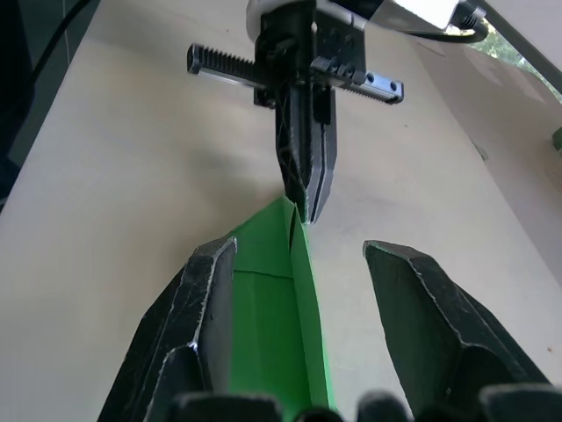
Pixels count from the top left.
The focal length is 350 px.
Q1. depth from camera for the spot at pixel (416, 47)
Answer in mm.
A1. It's roughly 522 mm from the lens.

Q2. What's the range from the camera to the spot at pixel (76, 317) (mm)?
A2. I'd say 134 mm.

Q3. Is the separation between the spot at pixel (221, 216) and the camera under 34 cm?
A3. yes

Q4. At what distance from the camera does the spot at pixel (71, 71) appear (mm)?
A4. 212 mm, roughly.

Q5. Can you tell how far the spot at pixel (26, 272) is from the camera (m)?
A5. Depth: 0.137 m.

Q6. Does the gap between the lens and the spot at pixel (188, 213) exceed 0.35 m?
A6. no

